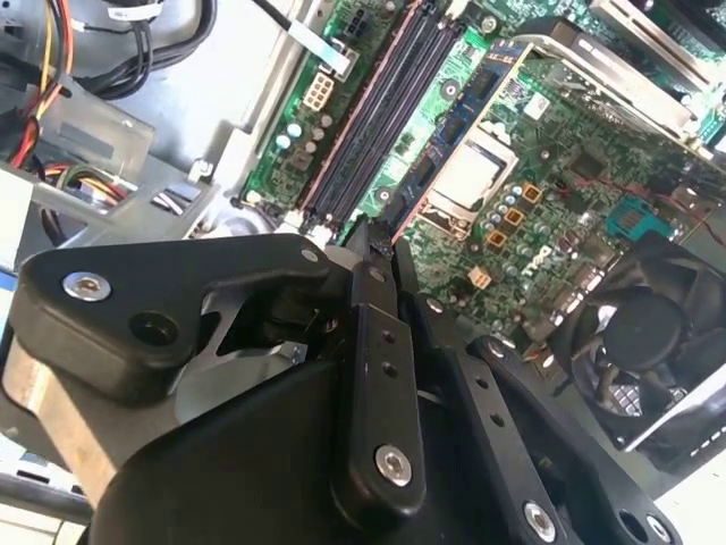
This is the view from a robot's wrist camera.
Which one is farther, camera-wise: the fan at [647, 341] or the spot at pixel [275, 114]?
The spot at pixel [275, 114]
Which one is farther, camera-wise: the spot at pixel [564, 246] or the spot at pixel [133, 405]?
The spot at pixel [564, 246]
